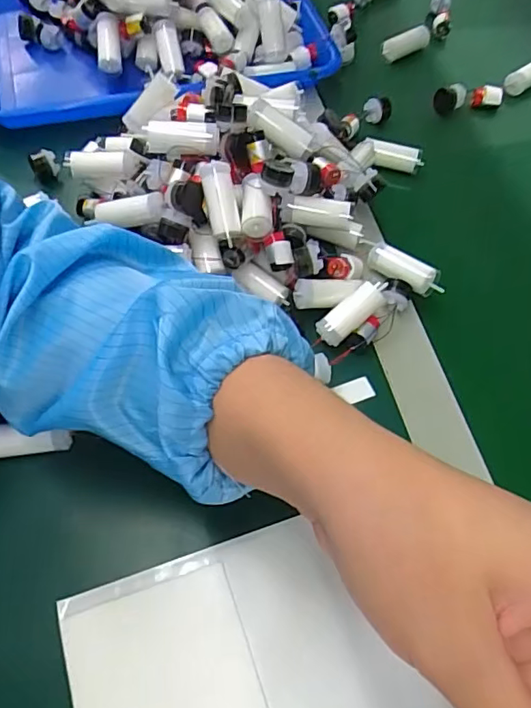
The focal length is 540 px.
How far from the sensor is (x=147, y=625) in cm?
28.8

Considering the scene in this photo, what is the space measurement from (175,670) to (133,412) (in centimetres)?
14.2

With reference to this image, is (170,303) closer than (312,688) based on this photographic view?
Yes

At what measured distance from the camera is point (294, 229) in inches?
15.47

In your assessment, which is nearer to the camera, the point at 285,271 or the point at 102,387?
the point at 102,387

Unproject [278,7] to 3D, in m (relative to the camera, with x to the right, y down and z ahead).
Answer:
(0.012, -0.329, 0.516)

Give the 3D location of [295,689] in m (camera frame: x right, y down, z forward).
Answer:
(0.015, 0.171, 0.277)

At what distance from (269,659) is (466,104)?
516 millimetres

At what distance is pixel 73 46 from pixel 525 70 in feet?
1.477

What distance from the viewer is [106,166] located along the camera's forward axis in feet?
1.349

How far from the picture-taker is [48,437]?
1.067 ft

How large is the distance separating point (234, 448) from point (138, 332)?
6.4cm

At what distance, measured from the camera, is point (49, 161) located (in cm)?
44.0

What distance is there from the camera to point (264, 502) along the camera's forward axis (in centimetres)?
32.2

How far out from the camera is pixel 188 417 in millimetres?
215

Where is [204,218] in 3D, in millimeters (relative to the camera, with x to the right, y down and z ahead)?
(-43, -96, 383)

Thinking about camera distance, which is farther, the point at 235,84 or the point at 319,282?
the point at 235,84

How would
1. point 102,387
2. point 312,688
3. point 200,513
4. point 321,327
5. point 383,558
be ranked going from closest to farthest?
point 383,558
point 102,387
point 312,688
point 200,513
point 321,327

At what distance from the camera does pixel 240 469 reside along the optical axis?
231mm

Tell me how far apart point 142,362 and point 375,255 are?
23.1cm

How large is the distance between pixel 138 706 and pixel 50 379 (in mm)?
170

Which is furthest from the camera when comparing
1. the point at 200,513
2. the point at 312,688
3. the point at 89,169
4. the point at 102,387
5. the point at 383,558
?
the point at 89,169

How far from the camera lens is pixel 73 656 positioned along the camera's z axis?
0.280 metres
